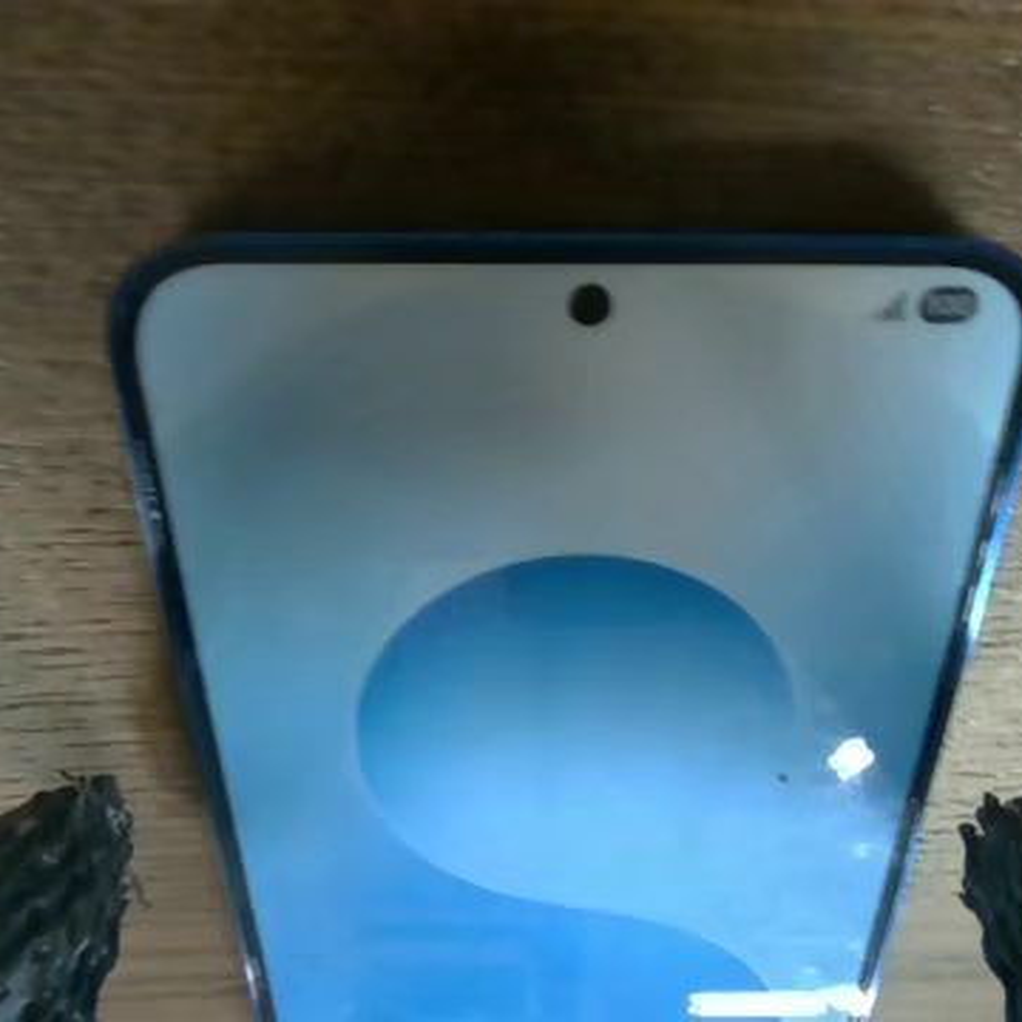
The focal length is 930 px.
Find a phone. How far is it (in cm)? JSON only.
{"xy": [574, 481], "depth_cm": 7.9}
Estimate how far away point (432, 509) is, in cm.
8.0
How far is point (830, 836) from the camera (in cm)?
10.0
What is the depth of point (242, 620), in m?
0.08
